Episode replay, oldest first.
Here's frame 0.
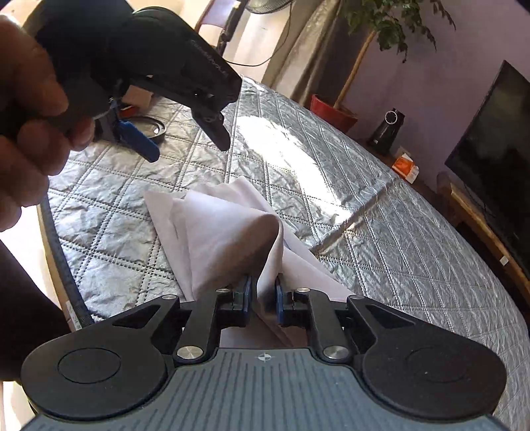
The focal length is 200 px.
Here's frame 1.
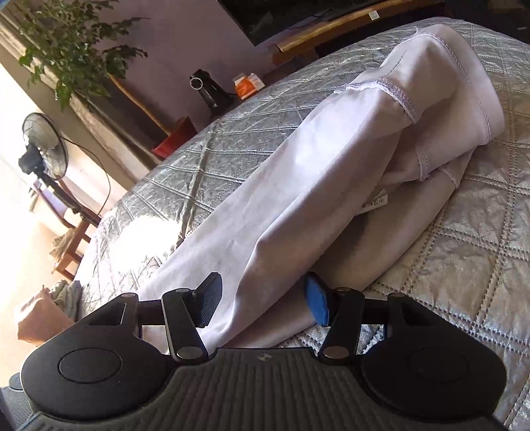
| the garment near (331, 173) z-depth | 12.2 centimeters |
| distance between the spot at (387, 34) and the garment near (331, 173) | 48.5 centimeters |
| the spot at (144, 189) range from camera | 58.1 centimeters |
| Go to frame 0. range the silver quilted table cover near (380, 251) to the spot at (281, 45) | 124.1 centimeters |
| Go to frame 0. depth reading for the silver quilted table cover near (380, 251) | 28.3 centimeters |
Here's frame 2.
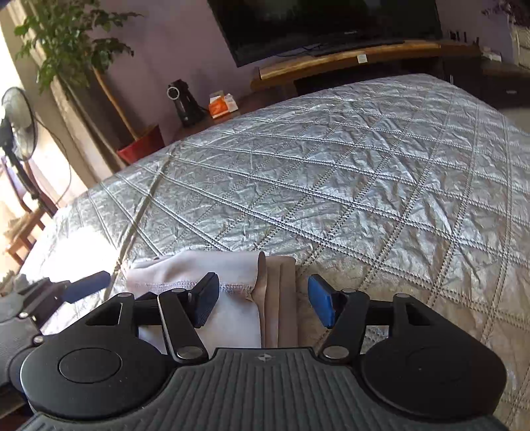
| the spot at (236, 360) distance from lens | 6.0 centimeters |
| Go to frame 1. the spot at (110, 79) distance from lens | 92.2 centimeters |
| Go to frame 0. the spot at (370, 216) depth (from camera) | 33.5 centimeters |
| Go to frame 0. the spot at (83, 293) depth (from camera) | 12.7 centimeters |
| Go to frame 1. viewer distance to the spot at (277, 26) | 80.4 centimeters |
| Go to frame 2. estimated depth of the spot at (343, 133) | 31.4 centimeters |
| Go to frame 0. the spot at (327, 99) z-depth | 112.0 centimeters |
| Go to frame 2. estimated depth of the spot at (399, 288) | 14.7 centimeters |
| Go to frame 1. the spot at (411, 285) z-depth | 11.8 centimeters |
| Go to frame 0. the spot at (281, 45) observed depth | 104.4 centimeters |
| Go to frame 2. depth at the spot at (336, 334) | 6.9 centimeters |
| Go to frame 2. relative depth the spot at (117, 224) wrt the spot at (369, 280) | 21.2 centimeters |
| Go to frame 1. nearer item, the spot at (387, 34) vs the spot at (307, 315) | the spot at (307, 315) |
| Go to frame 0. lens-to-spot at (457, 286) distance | 29.5 centimeters |
